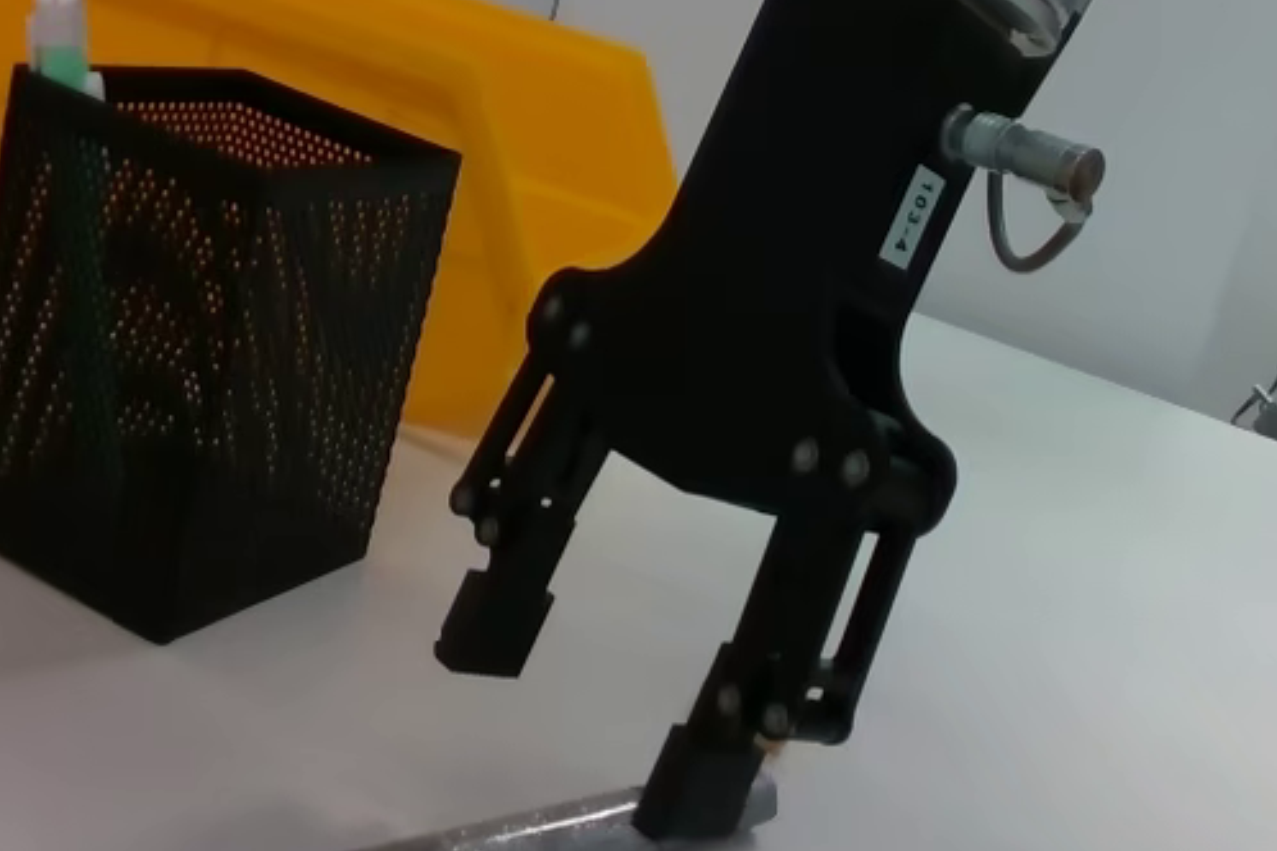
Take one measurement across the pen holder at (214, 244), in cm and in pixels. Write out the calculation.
Physical span ≈ 14.0 cm
Edge pixels: (125, 623), (246, 75)
Apparent span = √((246 - 125)² + (623 - 75)²) = 561 px
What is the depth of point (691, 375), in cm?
26.5
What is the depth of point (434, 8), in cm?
59.8
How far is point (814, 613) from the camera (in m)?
0.26
